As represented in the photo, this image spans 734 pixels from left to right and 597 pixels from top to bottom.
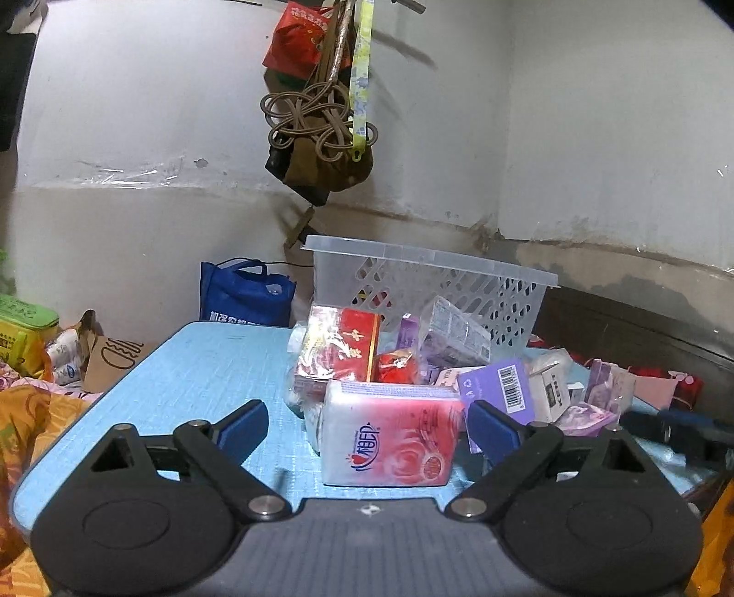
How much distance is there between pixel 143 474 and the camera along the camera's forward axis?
2.38 inches

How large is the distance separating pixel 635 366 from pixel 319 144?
1.080 m

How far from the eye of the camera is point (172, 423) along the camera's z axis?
20.2 cm

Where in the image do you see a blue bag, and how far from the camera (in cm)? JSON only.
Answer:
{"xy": [246, 294], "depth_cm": 84.5}

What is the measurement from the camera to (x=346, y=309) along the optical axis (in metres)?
0.233

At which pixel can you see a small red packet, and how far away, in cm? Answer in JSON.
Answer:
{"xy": [397, 368], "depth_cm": 22.4}

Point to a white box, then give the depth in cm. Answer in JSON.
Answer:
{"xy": [551, 391], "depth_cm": 21.4}

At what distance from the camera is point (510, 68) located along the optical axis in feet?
4.029

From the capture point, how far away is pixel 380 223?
114.1 centimetres

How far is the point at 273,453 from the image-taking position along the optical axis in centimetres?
19.8

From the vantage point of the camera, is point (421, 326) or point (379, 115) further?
point (379, 115)

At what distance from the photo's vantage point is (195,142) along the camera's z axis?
30.66 inches

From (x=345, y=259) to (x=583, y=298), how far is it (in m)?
1.052

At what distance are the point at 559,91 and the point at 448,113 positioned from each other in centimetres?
53.8

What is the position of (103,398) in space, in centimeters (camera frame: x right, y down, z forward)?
(-20.5, 5.6, 20.4)

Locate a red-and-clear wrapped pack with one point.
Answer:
[340,354]

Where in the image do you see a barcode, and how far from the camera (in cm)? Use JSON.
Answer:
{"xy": [511, 389], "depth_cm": 18.1}

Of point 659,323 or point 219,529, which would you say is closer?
point 219,529

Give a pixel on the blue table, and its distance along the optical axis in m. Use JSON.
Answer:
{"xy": [193, 368], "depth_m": 0.296}

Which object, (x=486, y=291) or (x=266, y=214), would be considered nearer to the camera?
(x=486, y=291)

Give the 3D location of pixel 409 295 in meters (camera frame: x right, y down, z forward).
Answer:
(0.040, -0.029, 0.320)

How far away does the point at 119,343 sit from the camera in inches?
31.71

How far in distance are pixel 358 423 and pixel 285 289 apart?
2.612 ft
